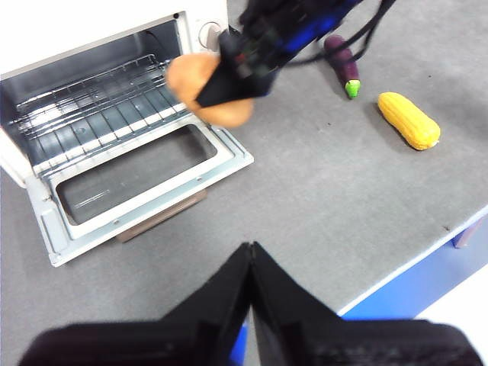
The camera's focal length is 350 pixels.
### to point at the potato located at (187, 75) how must the gripper move in left right and up down
Options: left: 6.8 cm, down: 5.0 cm | left: 6.8 cm, up: 5.0 cm | right: 6.8 cm, down: 5.0 cm | right: 6.8 cm, up: 5.0 cm
left: 6.8 cm, up: 5.0 cm

### how far do I still have to push forward to be even with the potato located at (187, 75)
Options: 47.6 cm | 28.7 cm
28.7 cm

